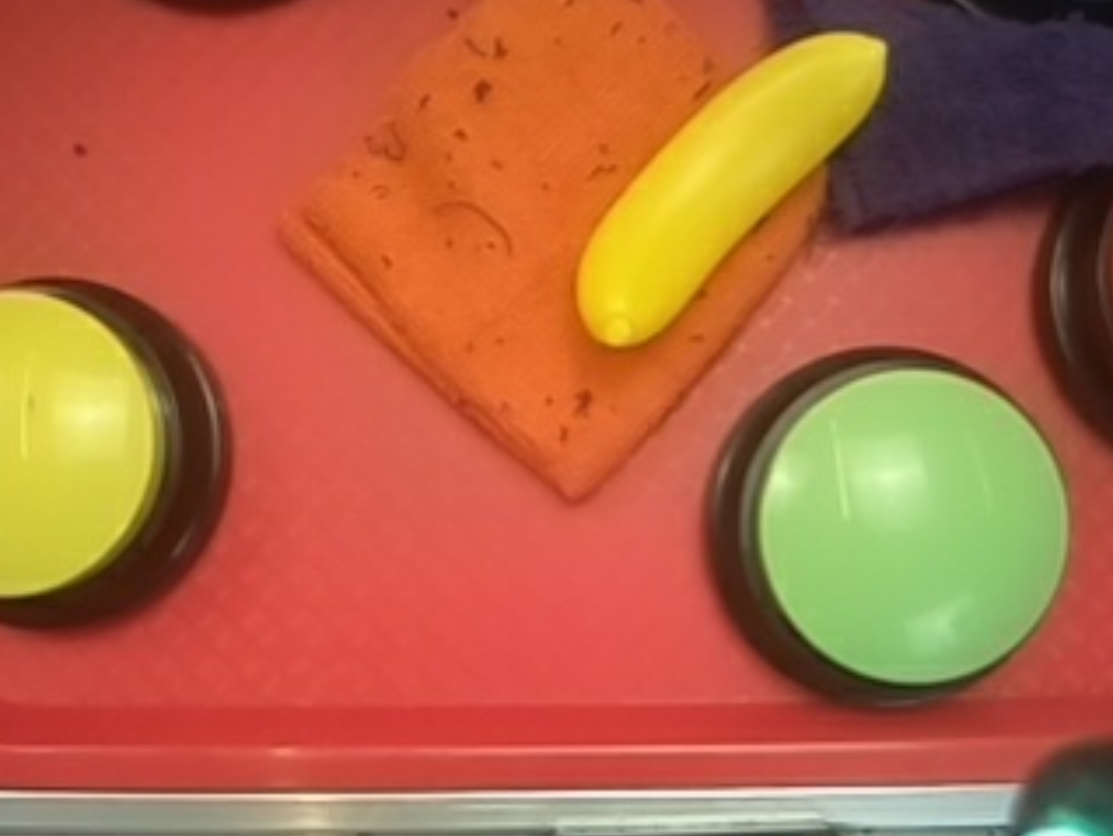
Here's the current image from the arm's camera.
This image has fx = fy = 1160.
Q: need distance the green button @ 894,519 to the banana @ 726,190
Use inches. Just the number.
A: 3.2
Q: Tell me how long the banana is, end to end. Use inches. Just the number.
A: 3.4
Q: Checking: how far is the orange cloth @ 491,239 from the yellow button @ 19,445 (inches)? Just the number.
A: 4.5
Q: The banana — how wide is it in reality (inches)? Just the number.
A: 1.1
